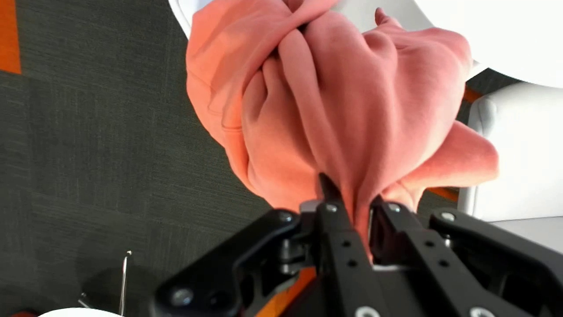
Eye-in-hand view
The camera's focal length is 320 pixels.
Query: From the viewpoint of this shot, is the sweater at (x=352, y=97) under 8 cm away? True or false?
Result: false
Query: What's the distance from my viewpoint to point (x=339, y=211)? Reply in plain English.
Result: In camera coordinates, point (x=339, y=211) has a depth of 12.6 cm.
